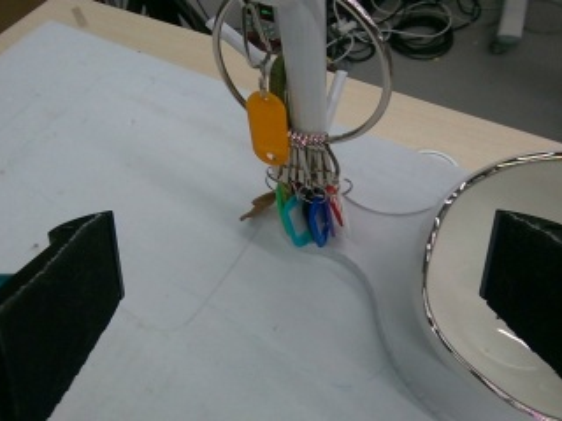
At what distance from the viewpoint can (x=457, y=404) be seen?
223 millimetres

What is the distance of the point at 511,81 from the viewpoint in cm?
124.0

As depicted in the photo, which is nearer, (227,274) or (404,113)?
(227,274)

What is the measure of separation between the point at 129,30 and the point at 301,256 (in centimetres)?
42.1

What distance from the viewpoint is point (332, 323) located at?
0.266m

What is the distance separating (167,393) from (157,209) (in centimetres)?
15.1

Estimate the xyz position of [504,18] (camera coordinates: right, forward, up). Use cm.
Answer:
(75.1, 131.8, 64.7)

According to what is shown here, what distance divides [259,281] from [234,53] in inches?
11.61

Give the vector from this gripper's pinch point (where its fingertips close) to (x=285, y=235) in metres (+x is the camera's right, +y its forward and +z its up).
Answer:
(0.001, 0.192, -0.014)

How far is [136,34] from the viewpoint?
1.651 feet

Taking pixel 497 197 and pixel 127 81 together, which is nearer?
pixel 497 197

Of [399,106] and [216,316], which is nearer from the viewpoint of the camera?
[216,316]

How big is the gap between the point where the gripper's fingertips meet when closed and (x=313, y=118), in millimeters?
107

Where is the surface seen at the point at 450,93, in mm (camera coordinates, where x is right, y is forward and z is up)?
(540, 1248, 373)

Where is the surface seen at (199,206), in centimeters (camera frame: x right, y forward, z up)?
(-7.1, 32.9, 0.4)

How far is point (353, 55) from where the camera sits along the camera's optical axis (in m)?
1.401

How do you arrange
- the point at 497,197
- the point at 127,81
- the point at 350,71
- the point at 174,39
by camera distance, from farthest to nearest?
the point at 350,71 > the point at 174,39 > the point at 127,81 > the point at 497,197

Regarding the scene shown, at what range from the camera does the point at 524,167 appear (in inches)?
7.71

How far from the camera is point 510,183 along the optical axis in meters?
0.202

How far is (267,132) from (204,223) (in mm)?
137

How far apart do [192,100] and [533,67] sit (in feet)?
4.241

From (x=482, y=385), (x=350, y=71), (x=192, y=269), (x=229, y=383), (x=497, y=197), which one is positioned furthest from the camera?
(x=350, y=71)

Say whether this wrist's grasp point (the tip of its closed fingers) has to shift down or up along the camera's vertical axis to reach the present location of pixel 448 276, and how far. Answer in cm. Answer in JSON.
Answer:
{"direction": "down", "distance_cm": 3.2}

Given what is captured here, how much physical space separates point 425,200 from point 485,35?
1.365 m

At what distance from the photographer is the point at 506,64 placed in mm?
1286

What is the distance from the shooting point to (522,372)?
20.8cm

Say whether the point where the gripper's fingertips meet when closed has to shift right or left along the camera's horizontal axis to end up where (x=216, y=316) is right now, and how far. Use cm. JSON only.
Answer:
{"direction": "left", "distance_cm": 4.9}
